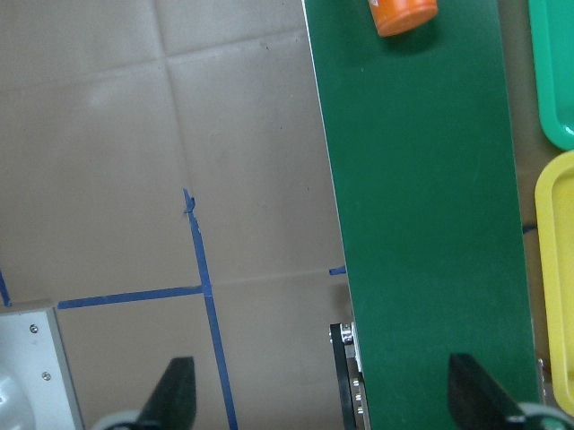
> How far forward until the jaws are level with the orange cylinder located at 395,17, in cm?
16.4 centimeters
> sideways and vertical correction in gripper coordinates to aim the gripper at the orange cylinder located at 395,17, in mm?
right by 67 millimeters, up by 191 millimeters
